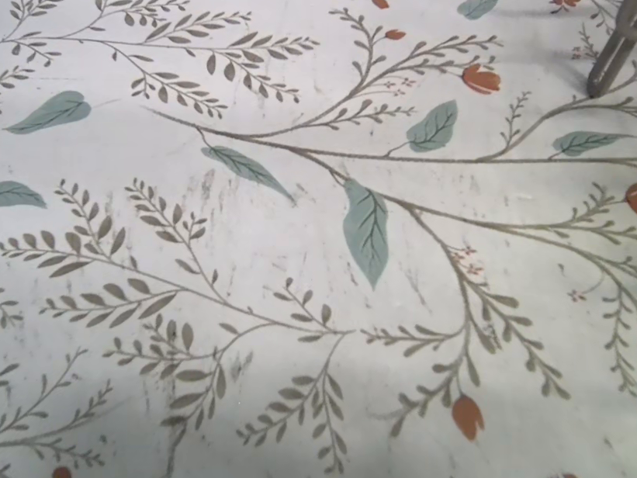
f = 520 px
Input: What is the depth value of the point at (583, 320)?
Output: Approximately 16.5 cm.
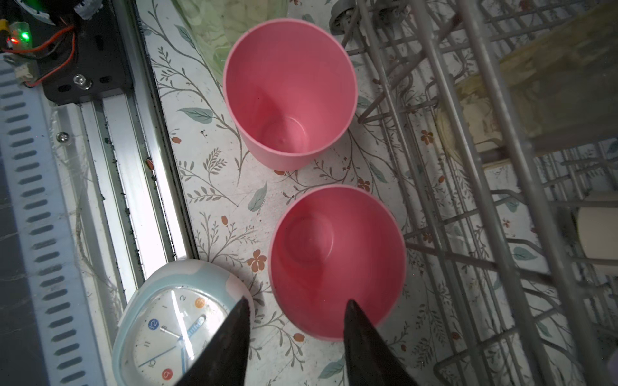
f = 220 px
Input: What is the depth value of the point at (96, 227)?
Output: Approximately 19.7 cm.
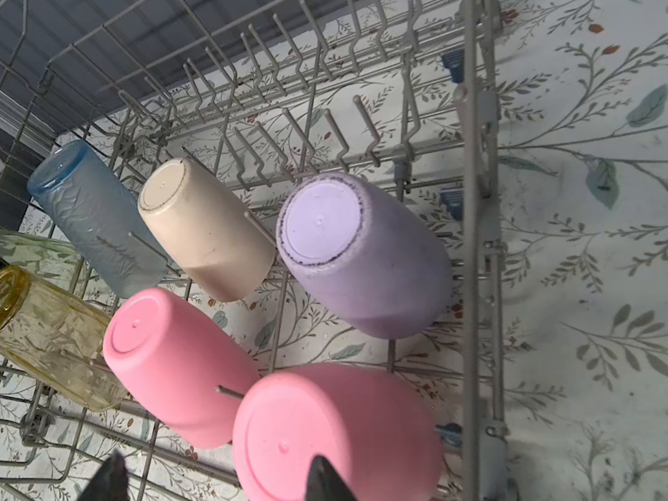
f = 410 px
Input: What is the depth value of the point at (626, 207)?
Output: Approximately 31.2 cm.
